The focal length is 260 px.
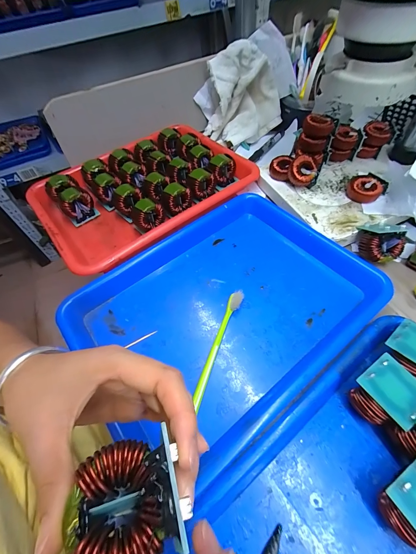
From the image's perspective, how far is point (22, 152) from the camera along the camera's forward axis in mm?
1051

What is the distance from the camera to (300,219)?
1.222 ft

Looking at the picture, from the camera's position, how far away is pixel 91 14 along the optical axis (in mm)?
817

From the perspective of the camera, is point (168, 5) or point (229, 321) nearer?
point (229, 321)

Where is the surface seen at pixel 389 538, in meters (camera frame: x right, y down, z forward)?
(0.140, 0.203, 0.198)

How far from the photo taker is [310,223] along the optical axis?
366 millimetres

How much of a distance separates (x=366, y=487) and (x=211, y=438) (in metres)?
0.135

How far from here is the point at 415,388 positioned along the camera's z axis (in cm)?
21.7

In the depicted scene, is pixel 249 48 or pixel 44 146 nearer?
pixel 249 48

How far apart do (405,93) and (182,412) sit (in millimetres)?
362

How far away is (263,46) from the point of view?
1.564ft

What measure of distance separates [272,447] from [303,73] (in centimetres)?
66.0

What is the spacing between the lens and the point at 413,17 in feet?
0.731

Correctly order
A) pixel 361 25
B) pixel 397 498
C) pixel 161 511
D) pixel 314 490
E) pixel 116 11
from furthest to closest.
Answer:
pixel 116 11 → pixel 361 25 → pixel 314 490 → pixel 397 498 → pixel 161 511

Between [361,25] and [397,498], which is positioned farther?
[361,25]

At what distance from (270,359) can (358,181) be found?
298 mm

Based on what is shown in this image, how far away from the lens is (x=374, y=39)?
246 mm

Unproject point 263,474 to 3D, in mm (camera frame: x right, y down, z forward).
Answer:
(48, 172, 223)

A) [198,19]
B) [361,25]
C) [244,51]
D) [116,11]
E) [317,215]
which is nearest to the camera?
[361,25]

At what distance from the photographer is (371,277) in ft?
0.990

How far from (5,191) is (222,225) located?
3.727 feet

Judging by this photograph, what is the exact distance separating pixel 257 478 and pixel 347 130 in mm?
503

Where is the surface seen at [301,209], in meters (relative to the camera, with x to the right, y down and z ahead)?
(0.140, -0.102, 0.385)
